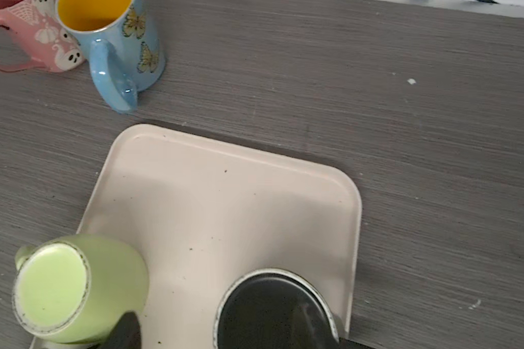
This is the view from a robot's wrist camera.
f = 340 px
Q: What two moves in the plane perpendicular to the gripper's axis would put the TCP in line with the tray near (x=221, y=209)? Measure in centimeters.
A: 0.7cm right / 14.5cm down
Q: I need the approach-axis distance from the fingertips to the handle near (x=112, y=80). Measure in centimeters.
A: 25.2cm
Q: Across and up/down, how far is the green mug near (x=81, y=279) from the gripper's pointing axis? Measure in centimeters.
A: 9.4cm left / 11.5cm down
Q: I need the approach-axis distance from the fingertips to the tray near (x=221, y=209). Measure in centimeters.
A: 21.8cm
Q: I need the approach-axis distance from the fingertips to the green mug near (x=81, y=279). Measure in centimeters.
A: 11.1cm
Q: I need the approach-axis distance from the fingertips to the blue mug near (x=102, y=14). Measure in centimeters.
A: 34.4cm
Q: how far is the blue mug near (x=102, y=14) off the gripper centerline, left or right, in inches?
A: 5.0in left
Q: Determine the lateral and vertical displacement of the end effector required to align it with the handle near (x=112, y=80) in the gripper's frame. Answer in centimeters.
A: 9.7cm left / 2.5cm down
